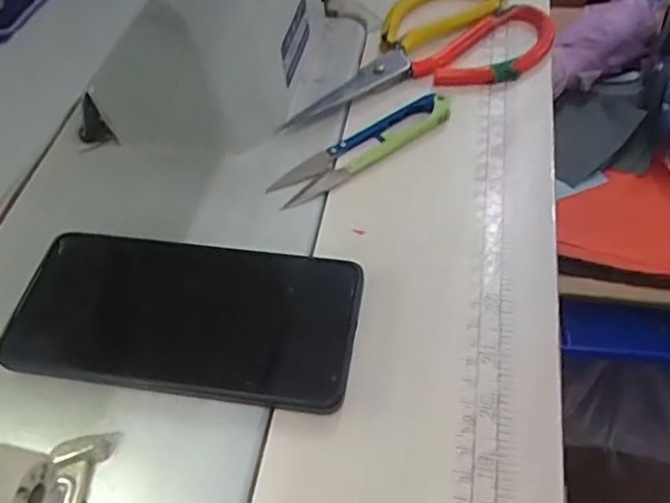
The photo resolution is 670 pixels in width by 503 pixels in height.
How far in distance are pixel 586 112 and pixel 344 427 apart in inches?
23.03

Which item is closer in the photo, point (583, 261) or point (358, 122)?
point (358, 122)

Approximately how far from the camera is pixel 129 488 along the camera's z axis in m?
0.262

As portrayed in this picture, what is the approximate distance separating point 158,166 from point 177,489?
0.197 m

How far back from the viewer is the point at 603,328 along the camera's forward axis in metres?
0.566

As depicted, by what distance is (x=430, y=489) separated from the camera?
25.2cm

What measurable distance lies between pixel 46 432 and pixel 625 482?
676 millimetres

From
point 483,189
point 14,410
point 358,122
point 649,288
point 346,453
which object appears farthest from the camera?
point 649,288

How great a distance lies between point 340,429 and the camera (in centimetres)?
26.8

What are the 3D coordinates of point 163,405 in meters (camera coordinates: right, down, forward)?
(-0.076, 0.069, 0.280)

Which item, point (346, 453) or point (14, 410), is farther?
point (14, 410)

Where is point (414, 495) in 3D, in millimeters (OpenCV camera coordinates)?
(32, 98, 251)

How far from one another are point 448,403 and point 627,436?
552 mm

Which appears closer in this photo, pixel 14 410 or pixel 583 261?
pixel 14 410

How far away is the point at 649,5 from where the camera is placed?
793 mm

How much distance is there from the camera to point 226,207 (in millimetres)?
346

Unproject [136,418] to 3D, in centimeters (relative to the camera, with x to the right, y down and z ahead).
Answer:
(-8.8, 7.4, 27.8)

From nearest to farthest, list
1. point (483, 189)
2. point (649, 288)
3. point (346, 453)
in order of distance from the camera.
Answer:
point (346, 453), point (483, 189), point (649, 288)

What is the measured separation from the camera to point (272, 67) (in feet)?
1.172

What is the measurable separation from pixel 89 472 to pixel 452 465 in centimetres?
15.1

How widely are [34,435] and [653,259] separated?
537 mm

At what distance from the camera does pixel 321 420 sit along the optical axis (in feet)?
0.889

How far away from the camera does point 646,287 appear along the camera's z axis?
1.846 feet
